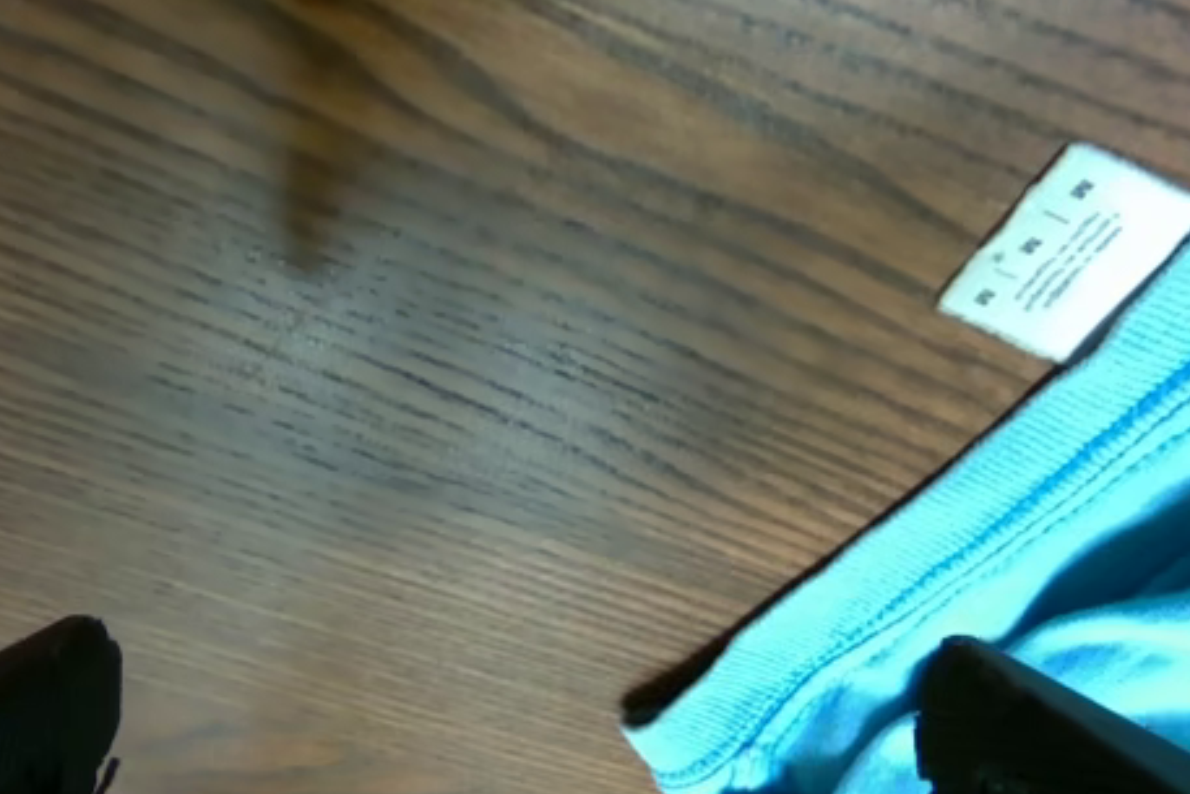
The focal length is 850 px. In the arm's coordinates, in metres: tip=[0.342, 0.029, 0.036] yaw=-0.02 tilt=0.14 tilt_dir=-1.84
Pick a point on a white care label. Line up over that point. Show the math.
White care label: at (1066, 248)
Spot straight below the gripper: (528, 417)
Offset right in the image ≈ 0.071 m
Offset up in the image ≈ 0.032 m
Image right, in the arm's axes = (cos(yaw), sin(yaw)) = (cos(-0.02), sin(-0.02)) = (1.000, -0.020)
Image up, in the arm's axes = (-sin(yaw), cos(yaw)) = (0.020, 1.000)
Move = offset right · image right + offset up · image up = 0.071 · (1.000, -0.020) + 0.032 · (0.020, 1.000) = (0.072, 0.031) m
Goal = tip + move = (0.342, 0.029) + (0.072, 0.031) = (0.414, 0.060) m
Distance to move = √(0.072² + 0.031²) = 0.078 m
Lined up before moving (within 0.02 m)? 0.078 ≥ 0.02, so no
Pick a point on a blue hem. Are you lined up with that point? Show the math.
Blue hem: at (912, 600)
Spot straight below the gripper: (528, 417)
Offset right in the image ≈ 0.069 m
Offset up in the image ≈ -0.036 m
Image right, in the arm's axes = (cos(yaw), sin(yaw)) = (cos(-0.02), sin(-0.02)) = (1.000, -0.020)
Image up, in the arm's axes = (-sin(yaw), cos(yaw)) = (0.020, 1.000)
Move = offset right · image right + offset up · image up = 0.069 · (1.000, -0.020) + (-0.036) · (0.020, 1.000) = (0.068, -0.037) m
Goal = tip + move = (0.342, 0.029) + (0.068, -0.037) = (0.410, -0.008) m
Distance to move = √(0.068² + (-0.037)²) = 0.077 m
Lined up (within 0.02 m)? 0.077 ≥ 0.02, so no
